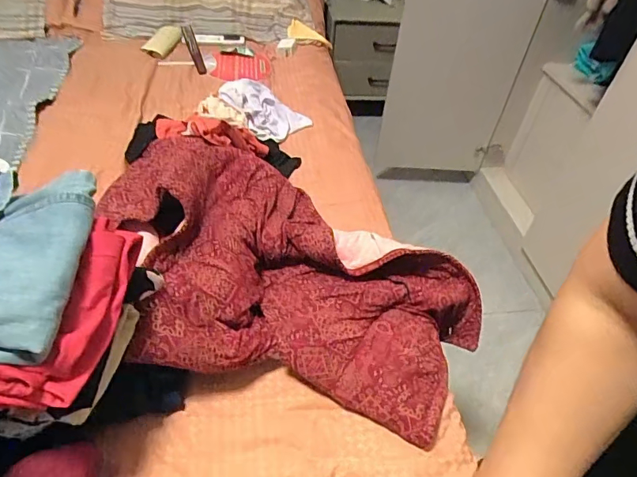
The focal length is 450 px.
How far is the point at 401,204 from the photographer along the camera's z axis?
70.49 inches

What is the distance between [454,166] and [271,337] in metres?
1.418

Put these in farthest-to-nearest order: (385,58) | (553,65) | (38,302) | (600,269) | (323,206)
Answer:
1. (385,58)
2. (553,65)
3. (323,206)
4. (38,302)
5. (600,269)

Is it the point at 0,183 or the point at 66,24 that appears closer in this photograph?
the point at 0,183

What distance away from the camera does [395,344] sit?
63.6 centimetres

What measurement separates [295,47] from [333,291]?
3.379 feet

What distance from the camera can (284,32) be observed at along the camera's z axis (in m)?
1.512

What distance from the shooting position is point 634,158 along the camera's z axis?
108.9cm

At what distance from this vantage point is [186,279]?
0.626 m

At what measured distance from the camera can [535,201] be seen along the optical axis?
146.2 centimetres

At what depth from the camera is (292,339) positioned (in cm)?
61.2

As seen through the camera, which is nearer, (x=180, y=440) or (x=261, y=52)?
(x=180, y=440)

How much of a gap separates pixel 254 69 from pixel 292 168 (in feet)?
2.064

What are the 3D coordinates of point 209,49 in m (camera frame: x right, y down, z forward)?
(-0.363, -0.628, 1.482)

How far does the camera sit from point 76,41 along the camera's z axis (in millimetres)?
1545

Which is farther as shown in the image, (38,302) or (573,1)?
(573,1)

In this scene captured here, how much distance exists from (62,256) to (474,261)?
4.361 feet

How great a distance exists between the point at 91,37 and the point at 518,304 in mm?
1680

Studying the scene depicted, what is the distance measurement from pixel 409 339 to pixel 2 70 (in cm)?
145.2

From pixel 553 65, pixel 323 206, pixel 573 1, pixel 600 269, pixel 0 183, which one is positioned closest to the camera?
pixel 600 269

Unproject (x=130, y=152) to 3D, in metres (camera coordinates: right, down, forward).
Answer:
(-0.411, -0.187, 0.973)

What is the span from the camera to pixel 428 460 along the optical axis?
554mm

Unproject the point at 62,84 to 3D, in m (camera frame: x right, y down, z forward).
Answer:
(-0.691, -0.416, 1.207)
